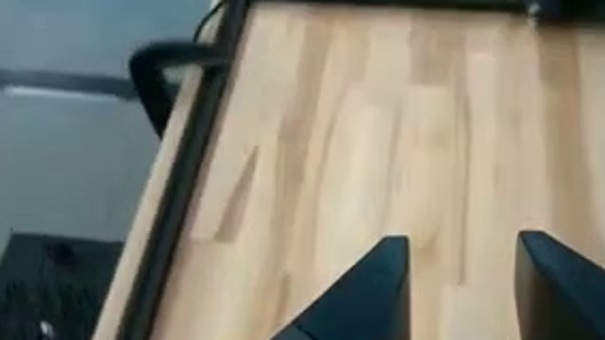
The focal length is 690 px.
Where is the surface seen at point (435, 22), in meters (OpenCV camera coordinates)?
(0.146, -0.161, 0.740)

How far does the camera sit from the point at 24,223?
1702 mm

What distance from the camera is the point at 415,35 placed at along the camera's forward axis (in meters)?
0.734

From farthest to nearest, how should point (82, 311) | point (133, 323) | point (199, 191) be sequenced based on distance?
point (82, 311), point (199, 191), point (133, 323)

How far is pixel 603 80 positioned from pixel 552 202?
0.527ft

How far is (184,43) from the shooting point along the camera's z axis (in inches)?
27.72

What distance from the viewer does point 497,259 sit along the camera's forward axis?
1.895ft

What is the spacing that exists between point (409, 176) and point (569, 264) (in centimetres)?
55.0

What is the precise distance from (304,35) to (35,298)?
0.487 m

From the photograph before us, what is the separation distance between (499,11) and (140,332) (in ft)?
1.590

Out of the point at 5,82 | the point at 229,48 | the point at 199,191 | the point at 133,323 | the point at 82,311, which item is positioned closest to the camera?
the point at 133,323

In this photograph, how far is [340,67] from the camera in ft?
2.363

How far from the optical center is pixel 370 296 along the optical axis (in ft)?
0.267

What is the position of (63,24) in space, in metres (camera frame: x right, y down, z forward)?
(-0.679, -0.421, 2.081)

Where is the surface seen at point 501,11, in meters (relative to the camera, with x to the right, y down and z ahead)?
(0.219, -0.174, 0.735)

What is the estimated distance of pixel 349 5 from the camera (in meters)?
0.770

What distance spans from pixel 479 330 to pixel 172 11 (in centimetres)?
169.8

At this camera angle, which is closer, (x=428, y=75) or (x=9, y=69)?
(x=428, y=75)

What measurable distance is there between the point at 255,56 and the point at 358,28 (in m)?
0.115

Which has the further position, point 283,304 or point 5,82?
point 5,82

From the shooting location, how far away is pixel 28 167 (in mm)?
1797

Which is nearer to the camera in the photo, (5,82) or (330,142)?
(330,142)

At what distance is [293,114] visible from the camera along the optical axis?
693mm
